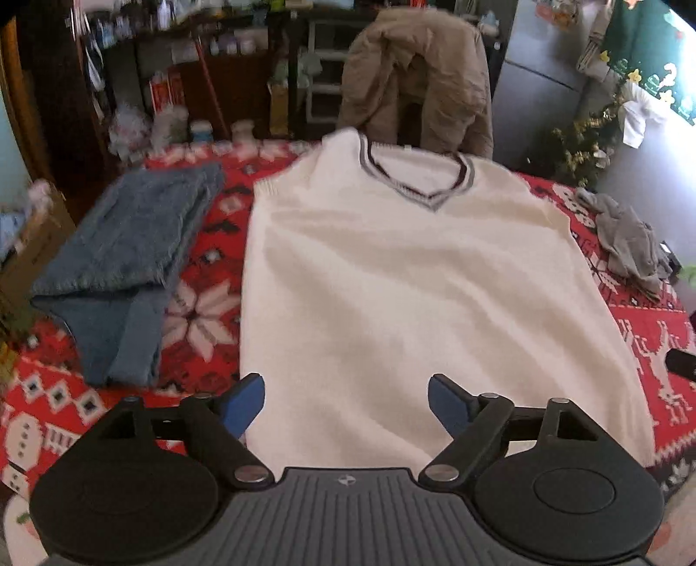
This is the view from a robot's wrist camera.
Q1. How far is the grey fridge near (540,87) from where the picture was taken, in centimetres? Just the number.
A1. 107.8

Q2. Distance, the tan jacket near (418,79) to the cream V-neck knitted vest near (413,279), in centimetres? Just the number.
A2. 92.5

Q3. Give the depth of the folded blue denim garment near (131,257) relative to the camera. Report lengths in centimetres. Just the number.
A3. 26.2

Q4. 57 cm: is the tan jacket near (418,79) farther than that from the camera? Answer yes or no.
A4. yes

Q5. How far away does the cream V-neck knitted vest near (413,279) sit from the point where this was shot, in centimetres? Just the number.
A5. 30.8

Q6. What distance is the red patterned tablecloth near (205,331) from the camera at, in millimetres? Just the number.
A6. 256

